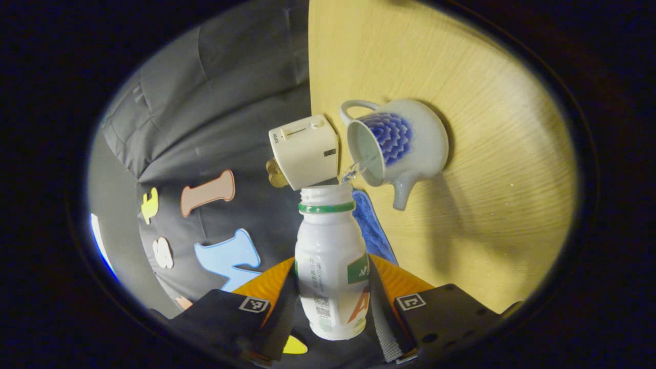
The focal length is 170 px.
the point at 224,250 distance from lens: 460 millimeters
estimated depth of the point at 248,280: 426 millimeters
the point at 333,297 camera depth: 90 millimeters
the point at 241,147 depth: 622 millimeters
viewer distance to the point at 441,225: 174 millimeters
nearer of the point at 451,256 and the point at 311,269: The point at 311,269
